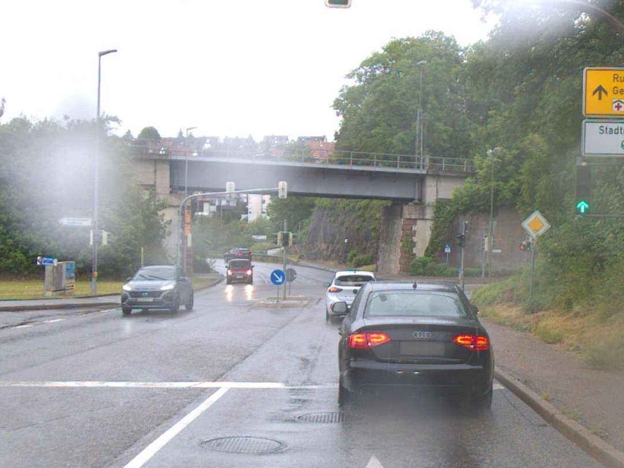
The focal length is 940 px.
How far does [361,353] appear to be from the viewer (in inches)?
382

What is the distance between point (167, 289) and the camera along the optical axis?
31606 mm

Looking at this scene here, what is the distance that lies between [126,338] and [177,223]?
52.3 m

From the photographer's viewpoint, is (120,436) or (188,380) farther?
(188,380)

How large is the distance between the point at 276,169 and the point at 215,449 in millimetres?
66775

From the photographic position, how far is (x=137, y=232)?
59396mm

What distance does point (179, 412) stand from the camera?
32.9 feet

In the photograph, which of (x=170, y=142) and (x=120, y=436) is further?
(x=170, y=142)

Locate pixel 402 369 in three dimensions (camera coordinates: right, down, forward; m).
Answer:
(0.94, 1.33, 9.60)

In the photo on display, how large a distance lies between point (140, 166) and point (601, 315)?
56.2m

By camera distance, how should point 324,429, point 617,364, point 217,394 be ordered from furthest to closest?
point 617,364 → point 217,394 → point 324,429

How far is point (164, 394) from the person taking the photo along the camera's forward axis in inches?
459

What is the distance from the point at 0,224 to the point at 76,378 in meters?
45.6

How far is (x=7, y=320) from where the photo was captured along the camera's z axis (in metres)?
27.5

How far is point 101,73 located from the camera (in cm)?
4100

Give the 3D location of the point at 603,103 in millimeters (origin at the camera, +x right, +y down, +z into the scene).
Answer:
(4981, -2134, 15740)

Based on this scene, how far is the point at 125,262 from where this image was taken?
192 ft

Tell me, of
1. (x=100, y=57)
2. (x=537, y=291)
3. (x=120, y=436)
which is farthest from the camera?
(x=100, y=57)

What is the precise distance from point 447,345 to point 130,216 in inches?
2068

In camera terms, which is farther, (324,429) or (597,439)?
(324,429)

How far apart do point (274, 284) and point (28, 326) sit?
11.8m

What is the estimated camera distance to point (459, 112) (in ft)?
53.6

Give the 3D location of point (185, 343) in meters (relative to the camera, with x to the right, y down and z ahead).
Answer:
(-2.62, 2.18, 19.66)
